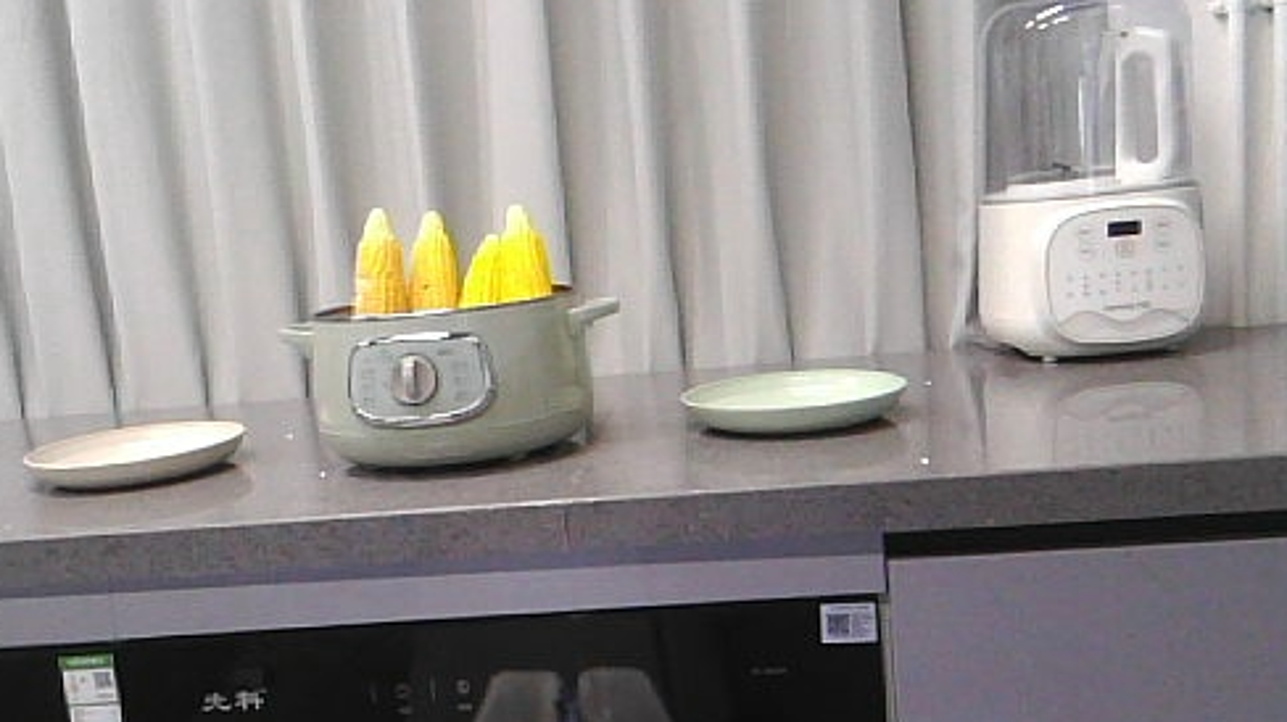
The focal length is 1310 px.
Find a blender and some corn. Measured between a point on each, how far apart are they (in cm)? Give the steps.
Blender: pixel (1087, 180), depth ≈ 131.6 cm
Corn: pixel (444, 264), depth ≈ 122.0 cm
Offset across the image ≈ 64.2 cm
Depth offset = 131.6 − 122.0 = 9.6 cm
Straight-line distance = √(offset across the image² + depth offset²) = √(64.2² + 9.6²) = 64.9 cm
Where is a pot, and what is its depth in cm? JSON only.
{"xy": [444, 388], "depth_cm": 103.6}
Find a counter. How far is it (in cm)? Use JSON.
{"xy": [1045, 457], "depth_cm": 94.0}
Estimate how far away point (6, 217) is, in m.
1.653
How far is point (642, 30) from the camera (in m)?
1.466
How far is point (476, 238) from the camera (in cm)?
156.8
